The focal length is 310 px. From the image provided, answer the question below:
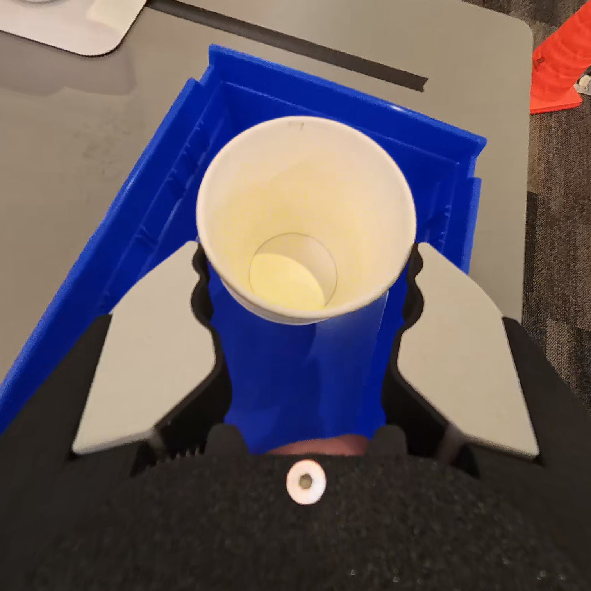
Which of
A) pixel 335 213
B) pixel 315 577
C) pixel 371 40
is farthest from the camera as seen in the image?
pixel 371 40

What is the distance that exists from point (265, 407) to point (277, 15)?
17.24 inches

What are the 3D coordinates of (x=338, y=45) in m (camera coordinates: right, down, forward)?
(0.052, -0.302, 0.348)

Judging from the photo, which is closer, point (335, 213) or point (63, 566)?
point (63, 566)

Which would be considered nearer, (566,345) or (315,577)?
(315,577)

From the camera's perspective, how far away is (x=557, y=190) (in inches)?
46.34

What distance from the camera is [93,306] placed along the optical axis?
7.69 inches

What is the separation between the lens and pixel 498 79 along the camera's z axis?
354 millimetres

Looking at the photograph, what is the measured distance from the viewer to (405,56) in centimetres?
35.2

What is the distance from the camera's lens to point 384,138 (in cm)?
23.6

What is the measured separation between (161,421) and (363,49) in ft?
1.456

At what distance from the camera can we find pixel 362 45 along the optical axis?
13.82 inches

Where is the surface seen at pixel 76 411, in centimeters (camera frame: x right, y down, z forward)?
(-4.3, 2.3, 6.8)

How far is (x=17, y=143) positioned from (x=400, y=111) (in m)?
0.347

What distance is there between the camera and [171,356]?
0.078m

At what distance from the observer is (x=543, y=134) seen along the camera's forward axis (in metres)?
1.229

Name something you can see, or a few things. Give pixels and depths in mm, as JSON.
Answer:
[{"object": "blue bin", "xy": [97, 275], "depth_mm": 189}]

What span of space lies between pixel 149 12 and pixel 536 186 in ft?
4.642
